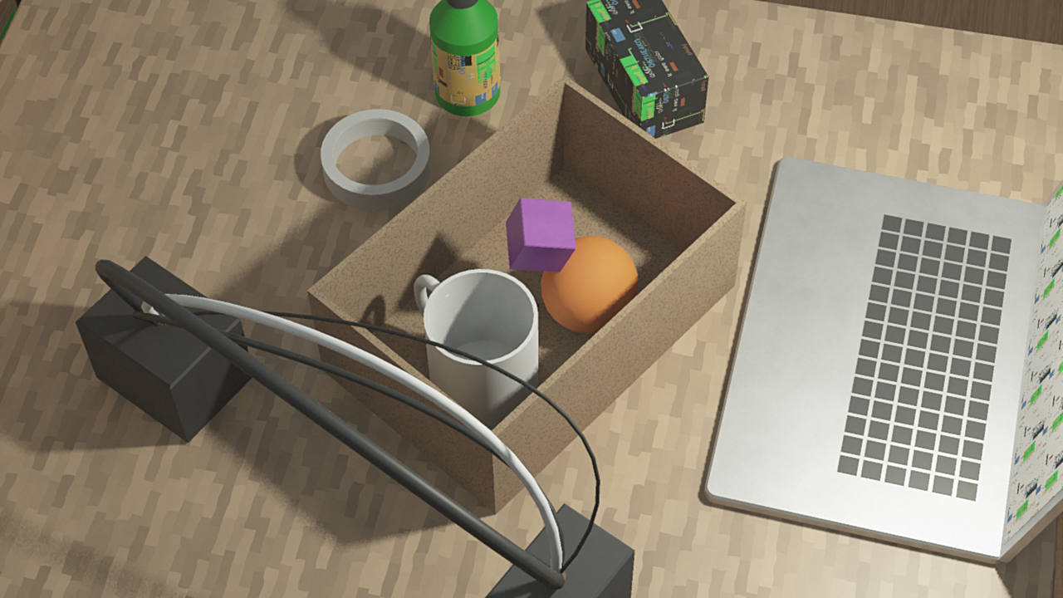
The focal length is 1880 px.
Input: depth from camera for the cube at (540, 235)
[metres]
Output: About 1.50 meters.
Input: depth from camera for the box at (646, 65)
[metres]
Output: About 1.68 meters.
Input: depth from camera for the laptop at (899, 365)
[metres]
Output: About 1.56 meters.
Input: depth from camera for point (377, 375)
[metres]
Output: About 1.49 meters.
Input: depth from camera for point (610, 245)
[metres]
Output: About 1.55 meters.
